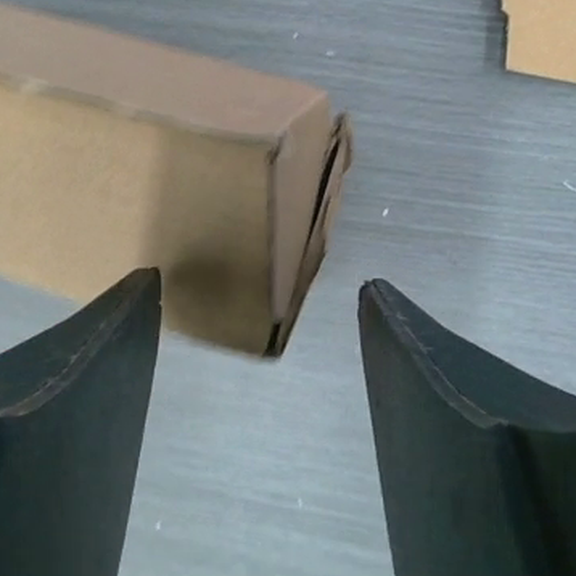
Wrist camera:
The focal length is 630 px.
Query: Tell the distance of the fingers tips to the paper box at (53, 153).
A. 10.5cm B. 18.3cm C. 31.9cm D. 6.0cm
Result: D
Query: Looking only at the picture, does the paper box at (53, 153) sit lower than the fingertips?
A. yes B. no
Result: B
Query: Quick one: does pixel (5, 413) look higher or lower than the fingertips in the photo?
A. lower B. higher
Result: A
